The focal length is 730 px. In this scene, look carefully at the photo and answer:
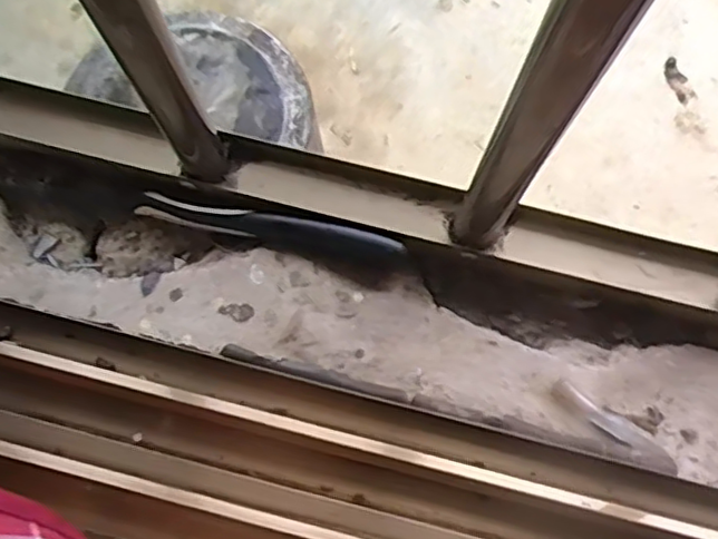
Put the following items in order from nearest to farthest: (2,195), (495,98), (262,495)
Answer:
(262,495) → (2,195) → (495,98)

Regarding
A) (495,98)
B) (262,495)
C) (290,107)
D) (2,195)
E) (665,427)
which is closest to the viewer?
(262,495)

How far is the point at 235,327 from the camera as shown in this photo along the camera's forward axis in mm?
313

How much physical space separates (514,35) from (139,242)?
125.3cm

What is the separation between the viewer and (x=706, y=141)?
142.2cm

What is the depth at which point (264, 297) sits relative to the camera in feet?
1.035

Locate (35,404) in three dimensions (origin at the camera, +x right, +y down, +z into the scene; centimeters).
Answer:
(-12.4, 5.2, 28.0)

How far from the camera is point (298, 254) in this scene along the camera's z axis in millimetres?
320

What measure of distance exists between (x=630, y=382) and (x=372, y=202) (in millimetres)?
134

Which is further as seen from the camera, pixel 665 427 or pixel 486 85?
pixel 486 85

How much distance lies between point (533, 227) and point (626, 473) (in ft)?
0.348

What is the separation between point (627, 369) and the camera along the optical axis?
1.021 ft

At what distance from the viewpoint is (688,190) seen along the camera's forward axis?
4.786ft

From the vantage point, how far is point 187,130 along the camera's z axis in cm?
34.6

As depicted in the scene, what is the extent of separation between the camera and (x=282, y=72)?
1035mm

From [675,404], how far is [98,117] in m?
0.284

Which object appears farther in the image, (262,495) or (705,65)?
(705,65)

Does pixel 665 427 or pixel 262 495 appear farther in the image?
pixel 665 427

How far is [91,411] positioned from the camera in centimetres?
27.9

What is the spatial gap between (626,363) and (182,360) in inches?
7.26

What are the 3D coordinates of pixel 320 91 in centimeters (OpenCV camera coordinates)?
(-7.1, -32.7, 134.9)

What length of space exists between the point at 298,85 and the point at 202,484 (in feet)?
2.738

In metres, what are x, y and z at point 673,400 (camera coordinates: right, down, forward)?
(0.131, 0.055, 0.306)
